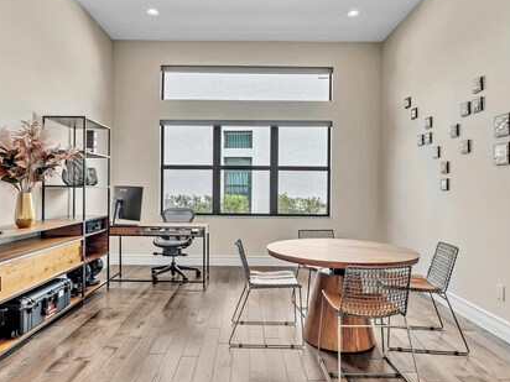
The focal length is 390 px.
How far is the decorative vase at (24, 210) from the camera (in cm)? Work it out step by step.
Opposite edges: (24, 191), (24, 228)
Actual size ≈ 31.2 cm
Size in the image = 228 - 191 = 37 px
Distance from the camera = focal length × actual size / size in the image = 390 × 31.2 / 37 = 328.9 cm
